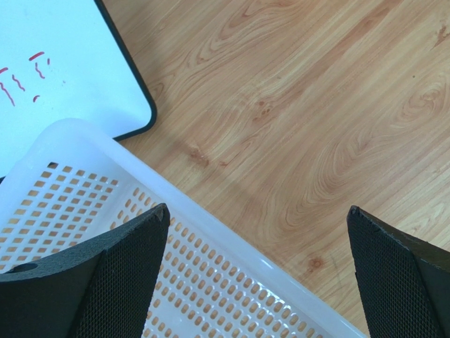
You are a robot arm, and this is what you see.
L/R offset to the basket located at (78,187) from the tips?
a. 7.2 in left
b. 7.2 in right
=> a
